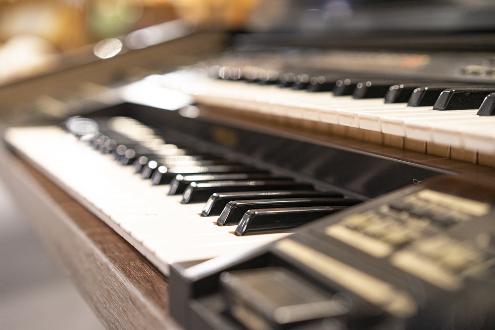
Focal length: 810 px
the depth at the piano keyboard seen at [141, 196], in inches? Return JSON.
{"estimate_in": 23.3}
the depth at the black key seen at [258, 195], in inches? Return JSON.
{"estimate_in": 21.8}
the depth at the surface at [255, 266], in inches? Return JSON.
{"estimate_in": 17.3}
